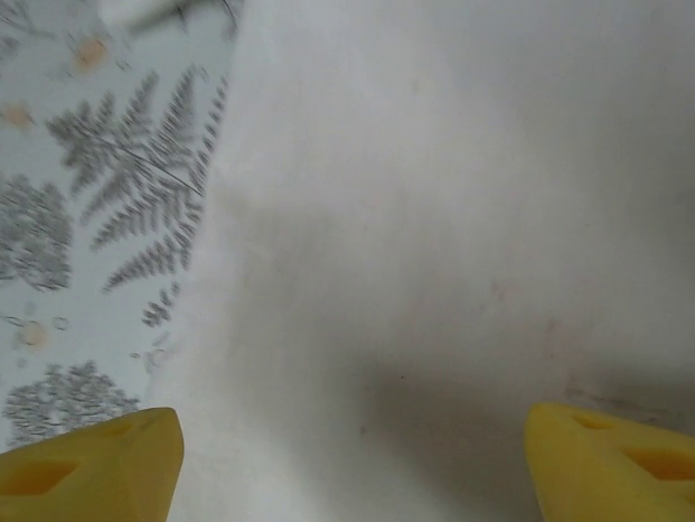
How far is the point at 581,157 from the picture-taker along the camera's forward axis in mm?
139

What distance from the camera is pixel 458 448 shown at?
130 mm

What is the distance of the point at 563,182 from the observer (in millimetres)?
138

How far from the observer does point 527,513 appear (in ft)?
0.404

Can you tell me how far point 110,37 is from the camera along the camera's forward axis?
0.188m

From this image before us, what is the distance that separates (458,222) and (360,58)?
0.072 meters

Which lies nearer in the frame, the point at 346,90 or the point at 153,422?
the point at 153,422

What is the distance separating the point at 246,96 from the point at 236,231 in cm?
5.3

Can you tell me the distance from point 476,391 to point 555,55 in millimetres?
115

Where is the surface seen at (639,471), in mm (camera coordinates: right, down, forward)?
(43, 31, 64)

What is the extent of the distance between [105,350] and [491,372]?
0.445 feet

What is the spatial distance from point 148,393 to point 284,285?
0.062 metres

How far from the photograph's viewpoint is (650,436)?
73mm

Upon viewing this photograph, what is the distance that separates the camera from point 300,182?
15.7 cm

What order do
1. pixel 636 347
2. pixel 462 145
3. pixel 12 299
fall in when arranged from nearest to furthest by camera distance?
pixel 636 347
pixel 462 145
pixel 12 299

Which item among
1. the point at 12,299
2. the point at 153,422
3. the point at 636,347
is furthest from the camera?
the point at 12,299

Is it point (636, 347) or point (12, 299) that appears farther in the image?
point (12, 299)

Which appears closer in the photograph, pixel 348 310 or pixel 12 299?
pixel 348 310

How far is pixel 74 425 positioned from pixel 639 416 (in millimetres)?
185

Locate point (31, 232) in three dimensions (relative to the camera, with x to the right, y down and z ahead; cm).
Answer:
(-12.9, -1.2, 17.7)

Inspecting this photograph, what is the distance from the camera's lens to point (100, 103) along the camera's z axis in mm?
182

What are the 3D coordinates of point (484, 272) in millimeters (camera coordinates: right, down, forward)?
(43, 4, 138)

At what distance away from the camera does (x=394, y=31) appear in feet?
0.527
